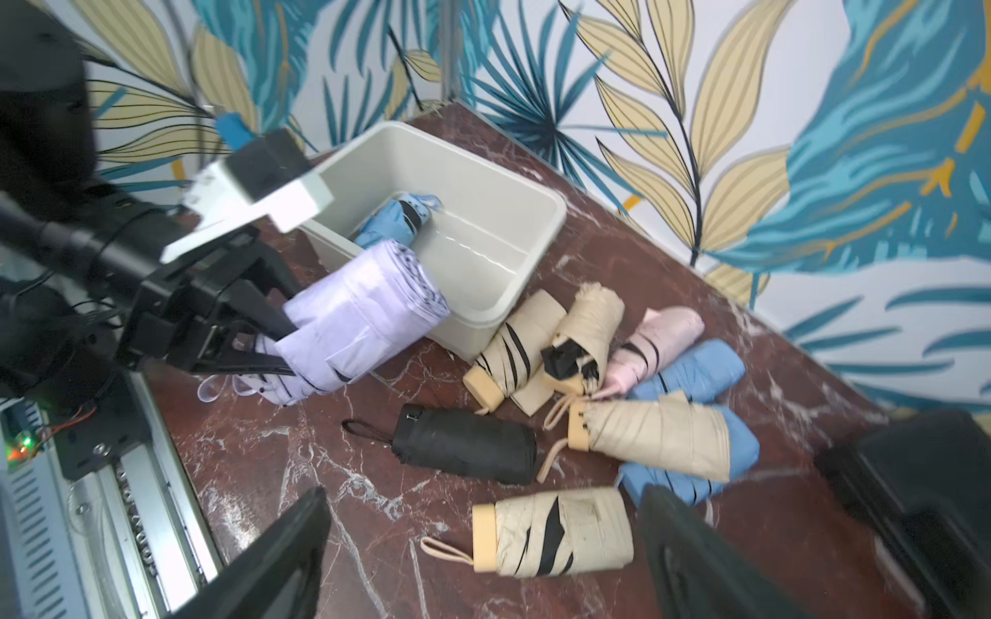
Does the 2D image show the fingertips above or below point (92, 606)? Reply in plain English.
The fingertips appear above point (92, 606) in the 2D image.
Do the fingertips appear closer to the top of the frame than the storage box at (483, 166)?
No.
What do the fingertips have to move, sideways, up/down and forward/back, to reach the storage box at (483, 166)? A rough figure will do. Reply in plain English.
To get to the storage box: 1 cm left, 4 cm up and 42 cm forward.
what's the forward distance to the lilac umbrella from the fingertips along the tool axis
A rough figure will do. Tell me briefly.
14 cm forward.
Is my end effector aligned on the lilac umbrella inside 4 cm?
No.
